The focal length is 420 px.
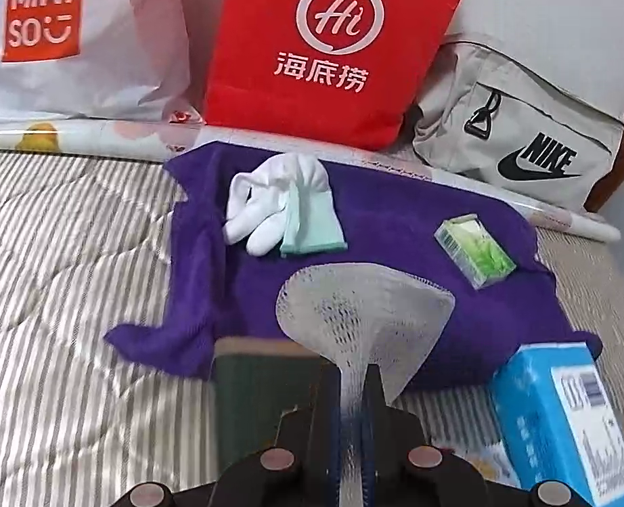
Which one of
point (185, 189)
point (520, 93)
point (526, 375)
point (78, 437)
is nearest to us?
point (78, 437)

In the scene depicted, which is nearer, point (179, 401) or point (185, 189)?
point (179, 401)

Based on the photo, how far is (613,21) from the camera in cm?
45.5

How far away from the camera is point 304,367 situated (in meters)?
0.21

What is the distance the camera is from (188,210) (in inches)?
11.30

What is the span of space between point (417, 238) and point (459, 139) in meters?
0.15

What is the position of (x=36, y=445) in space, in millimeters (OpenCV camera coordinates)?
(-171, 113, 192)

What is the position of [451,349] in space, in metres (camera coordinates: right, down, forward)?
(0.114, 0.079, 0.320)

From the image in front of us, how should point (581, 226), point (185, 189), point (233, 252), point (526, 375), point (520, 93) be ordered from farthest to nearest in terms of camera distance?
point (581, 226) → point (520, 93) → point (185, 189) → point (233, 252) → point (526, 375)

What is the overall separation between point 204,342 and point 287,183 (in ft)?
0.48

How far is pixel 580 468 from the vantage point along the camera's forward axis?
21.1cm

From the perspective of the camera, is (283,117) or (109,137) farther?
(283,117)

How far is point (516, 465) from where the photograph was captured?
0.849ft

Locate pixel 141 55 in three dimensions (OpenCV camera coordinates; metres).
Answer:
(-0.157, -0.179, 0.325)

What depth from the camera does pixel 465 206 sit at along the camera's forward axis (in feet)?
1.42

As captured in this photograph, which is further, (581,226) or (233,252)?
(581,226)

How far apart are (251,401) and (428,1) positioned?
38.8 cm

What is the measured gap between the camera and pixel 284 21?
1.177ft

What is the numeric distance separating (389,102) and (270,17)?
0.16 meters

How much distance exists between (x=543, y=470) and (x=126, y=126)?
0.45 m

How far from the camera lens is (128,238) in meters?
0.32

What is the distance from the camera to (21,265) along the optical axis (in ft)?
0.88

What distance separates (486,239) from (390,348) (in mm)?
304
